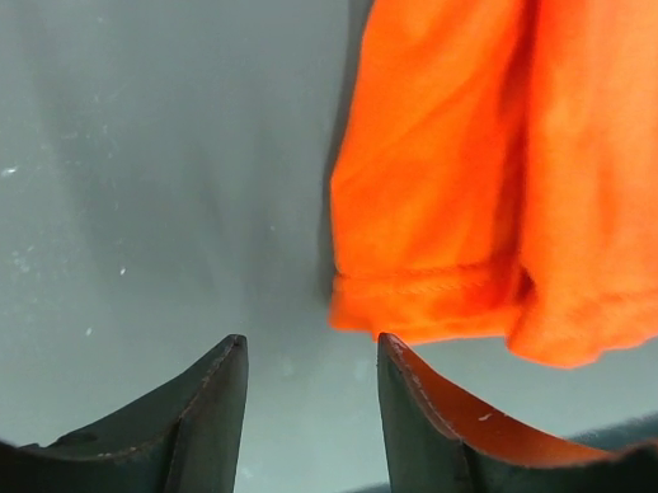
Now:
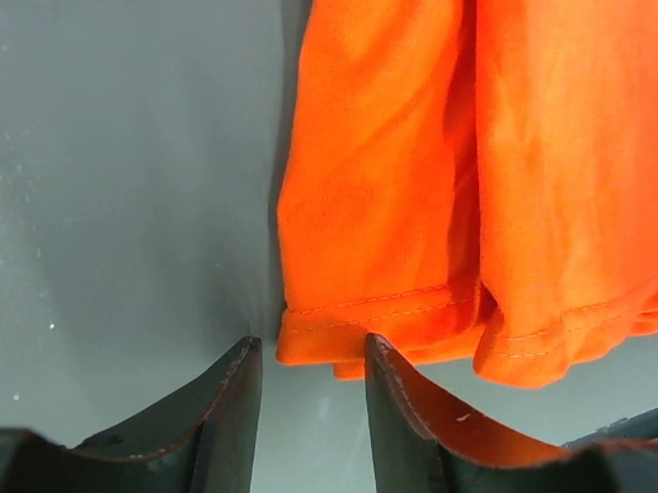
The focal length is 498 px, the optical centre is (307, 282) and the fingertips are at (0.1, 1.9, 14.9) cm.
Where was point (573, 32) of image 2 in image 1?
[640, 19]
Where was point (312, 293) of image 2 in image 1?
[359, 260]
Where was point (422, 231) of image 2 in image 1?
[468, 209]
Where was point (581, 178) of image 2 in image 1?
[633, 167]
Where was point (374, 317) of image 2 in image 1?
[415, 288]
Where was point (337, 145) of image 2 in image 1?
[391, 123]
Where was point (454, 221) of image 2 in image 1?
[500, 201]
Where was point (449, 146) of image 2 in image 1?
[501, 129]
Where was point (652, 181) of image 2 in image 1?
out of view
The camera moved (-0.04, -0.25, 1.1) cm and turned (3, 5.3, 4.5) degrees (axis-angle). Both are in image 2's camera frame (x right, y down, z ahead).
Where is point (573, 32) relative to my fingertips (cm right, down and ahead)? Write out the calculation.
Same point in image 1: (640, 19)
Lens distortion: small
With the camera's turn undone = (640, 19) rotated by (-3, -5.3, -4.5) degrees = (551, 43)
Disparity in x = 551 - 573 = -22 px
Pixels from centre = 551 - 307 = 244 px
Depth = (focal length · move right - pixels from centre · move ahead) / disparity = (498 · (-0.04) - 244 · 1.1) / (-22) = (-19.92 - 268.4) / (-22) = -288.32 / (-22) = 13.1 cm
Right of the camera ≈ 7.1 cm
Down from the camera ≈ -6.7 cm
From the fingertips = (right, down, depth) - fingertips = (7.1, -6.7, 13.1) - (0.1, 1.9, 14.9) = (7.0, -8.6, -1.8) cm
Between the fingers? no
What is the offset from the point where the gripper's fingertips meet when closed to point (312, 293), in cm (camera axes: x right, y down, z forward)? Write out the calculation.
Same point in image 1: (359, 260)
Lens distortion: small
With the camera's turn undone = (359, 260) rotated by (-3, -5.3, -4.5) degrees = (312, 284)
Disparity in y = 284 - 293 = -9 px, too small to triangulate
Depth ≈ 14.2 cm
Right of the camera = (x - centre x) · depth / focal length = (312 - 307) · 14.2 / 498 = 0.1 cm
Down from the camera = (y - centre y) · depth / focal length = (293 - 282) · 14.2 / 498 = 0.3 cm
From the fingertips = (right, down, depth) - fingertips = (0.1, 0.3, 14.2) - (0.1, 1.9, 14.9) = (0.0, -1.6, -0.7) cm
Between the fingers? maybe
